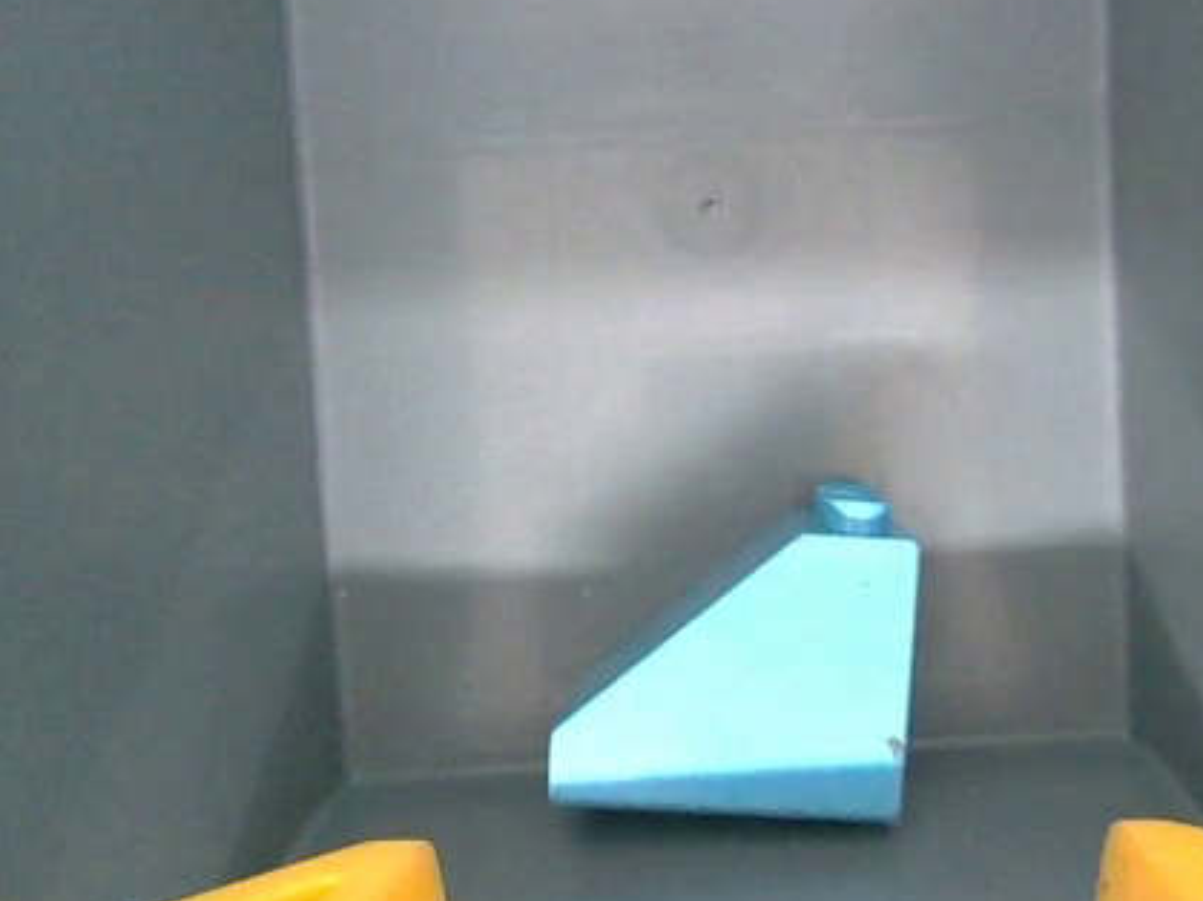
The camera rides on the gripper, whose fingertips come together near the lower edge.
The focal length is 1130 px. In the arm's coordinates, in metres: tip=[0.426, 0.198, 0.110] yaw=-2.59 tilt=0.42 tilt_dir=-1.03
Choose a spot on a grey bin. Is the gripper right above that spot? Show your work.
Grey bin: at (406, 199)
Going straight down, the gripper lands at: (767, 719)
Gap right in the image: about -0.055 m
Gap up in the image: about 0.076 m
Image right, in the arm's axes = (cos(yaw), sin(yaw)) = (cos(-2.59), sin(-2.59)) = (-0.852, -0.524)
Image up, in the arm's axes = (-sin(yaw), cos(yaw)) = (0.524, -0.852)
Move = gap right * image right + gap up * image up = -0.055 * (-0.852, -0.524) + 0.076 * (0.524, -0.852) = (0.087, -0.036) m
Target = tip + move = (0.426, 0.198) + (0.087, -0.036) = (0.513, 0.162) m
Distance to move = sqrt(0.087^2 + (-0.036)^2) = 0.094 m
Lined up (within 0.02 m)? 0.094 >= 0.02, so no
